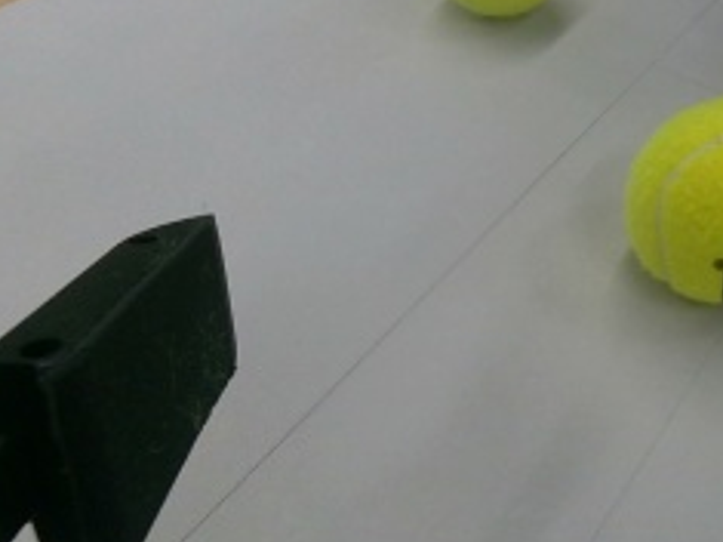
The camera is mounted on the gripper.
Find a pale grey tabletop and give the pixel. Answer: x=281, y=170
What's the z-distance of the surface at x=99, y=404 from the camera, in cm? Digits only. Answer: 7.2
